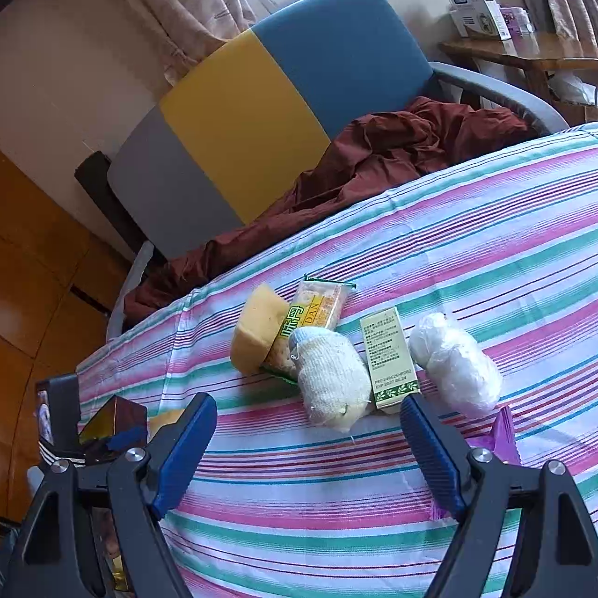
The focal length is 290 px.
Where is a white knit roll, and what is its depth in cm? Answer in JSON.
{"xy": [333, 378], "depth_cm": 18.6}
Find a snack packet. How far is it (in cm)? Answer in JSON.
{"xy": [314, 313], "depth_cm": 26.7}
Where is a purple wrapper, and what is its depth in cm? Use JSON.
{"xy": [499, 434], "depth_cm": 13.4}
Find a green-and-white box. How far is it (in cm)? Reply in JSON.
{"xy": [389, 355], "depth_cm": 19.6}
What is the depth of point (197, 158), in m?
0.771
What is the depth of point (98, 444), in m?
0.165
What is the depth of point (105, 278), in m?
1.239
